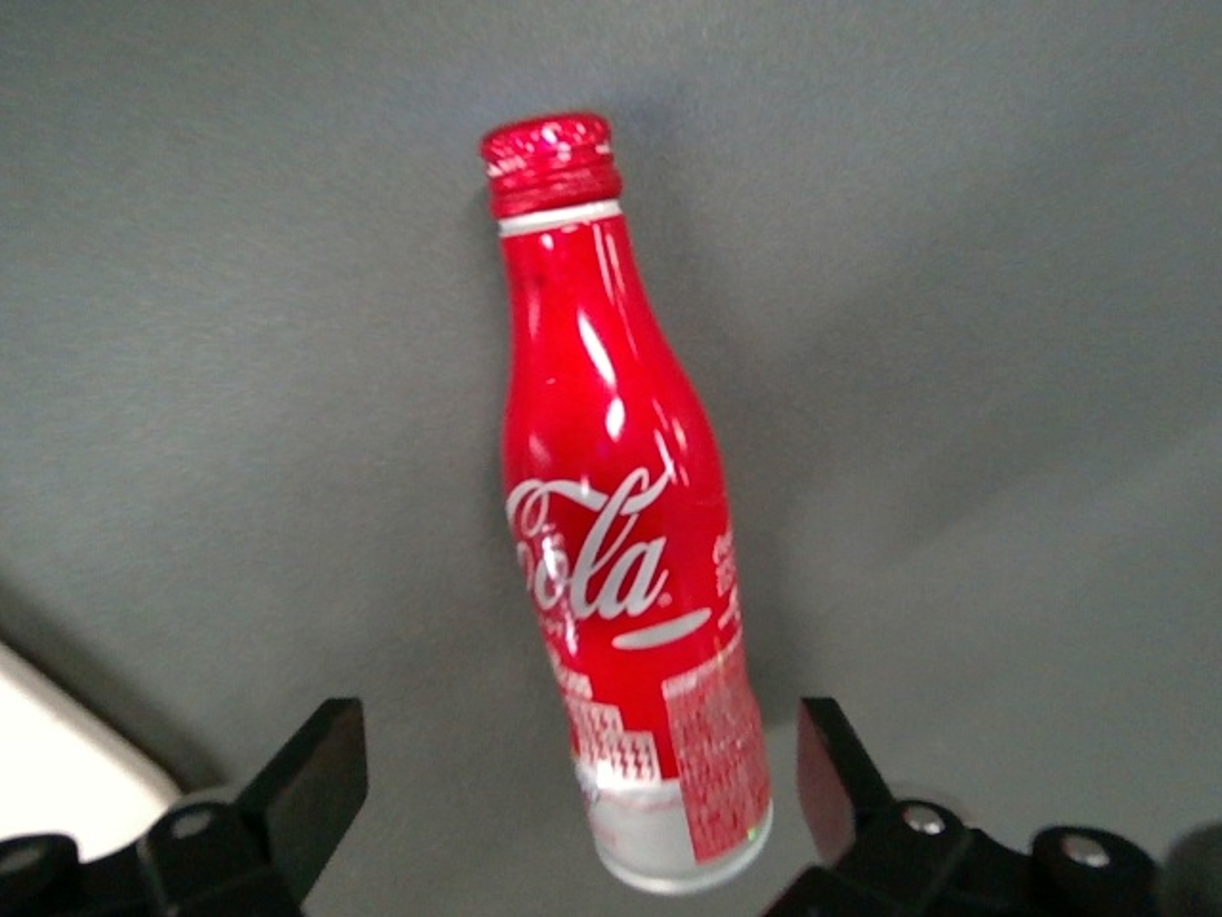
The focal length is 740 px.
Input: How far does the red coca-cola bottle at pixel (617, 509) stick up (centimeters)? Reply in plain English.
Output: It stands 5.3 centimetres high.
